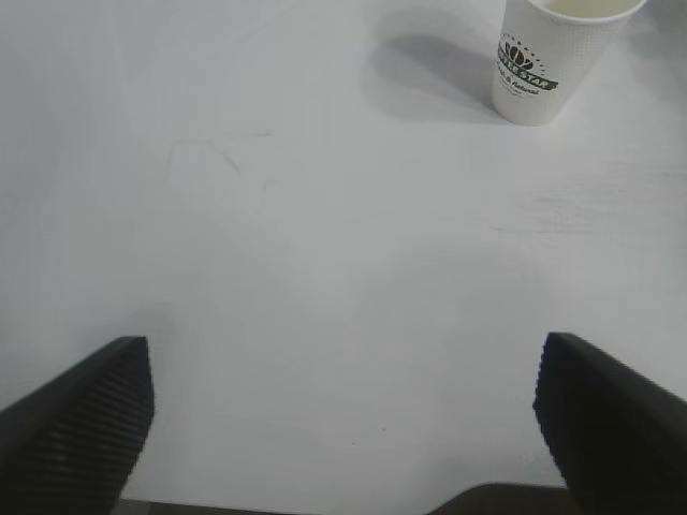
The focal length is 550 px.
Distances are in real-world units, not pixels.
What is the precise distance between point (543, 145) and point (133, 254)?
30.1cm

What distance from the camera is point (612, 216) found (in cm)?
38.2

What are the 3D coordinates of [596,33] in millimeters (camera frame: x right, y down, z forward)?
(137, -117, 312)

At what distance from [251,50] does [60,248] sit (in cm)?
21.2

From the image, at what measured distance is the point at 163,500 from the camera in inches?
12.31

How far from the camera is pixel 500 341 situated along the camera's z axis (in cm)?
34.8

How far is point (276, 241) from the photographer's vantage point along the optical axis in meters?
0.381

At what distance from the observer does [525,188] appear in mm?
393

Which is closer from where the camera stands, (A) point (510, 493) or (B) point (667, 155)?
(A) point (510, 493)

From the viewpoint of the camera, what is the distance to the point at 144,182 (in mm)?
404

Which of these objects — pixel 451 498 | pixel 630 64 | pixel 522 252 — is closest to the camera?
pixel 451 498

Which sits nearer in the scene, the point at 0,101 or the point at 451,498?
the point at 451,498

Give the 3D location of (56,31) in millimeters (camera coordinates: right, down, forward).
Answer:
(-246, -177, 468)

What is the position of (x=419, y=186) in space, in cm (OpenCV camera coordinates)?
(4.9, -4.1, 39.7)

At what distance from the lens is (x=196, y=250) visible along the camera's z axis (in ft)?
1.245

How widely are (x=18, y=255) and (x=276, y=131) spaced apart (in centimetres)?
19.8

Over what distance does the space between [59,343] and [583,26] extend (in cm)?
36.4

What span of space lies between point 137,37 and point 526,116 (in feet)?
1.050

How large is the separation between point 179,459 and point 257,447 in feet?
0.146

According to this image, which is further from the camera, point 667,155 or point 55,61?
point 55,61

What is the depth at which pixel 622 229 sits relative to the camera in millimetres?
378

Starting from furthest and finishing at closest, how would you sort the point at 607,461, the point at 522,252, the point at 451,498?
the point at 522,252, the point at 451,498, the point at 607,461

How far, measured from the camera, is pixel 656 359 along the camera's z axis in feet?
1.119
